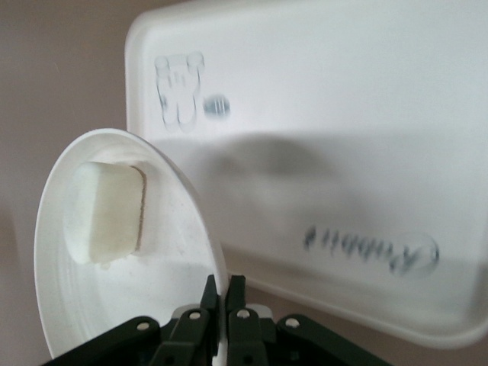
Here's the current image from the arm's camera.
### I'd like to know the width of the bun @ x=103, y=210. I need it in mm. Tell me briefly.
The width of the bun @ x=103, y=210 is 49 mm.

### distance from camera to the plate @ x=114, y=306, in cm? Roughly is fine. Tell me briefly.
The depth of the plate @ x=114, y=306 is 22 cm.

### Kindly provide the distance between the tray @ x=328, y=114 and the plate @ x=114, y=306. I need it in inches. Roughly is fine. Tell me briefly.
The real-world distance between the tray @ x=328, y=114 and the plate @ x=114, y=306 is approximately 8 in.

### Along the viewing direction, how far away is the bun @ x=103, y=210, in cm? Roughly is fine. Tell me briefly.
The bun @ x=103, y=210 is at a depth of 18 cm.

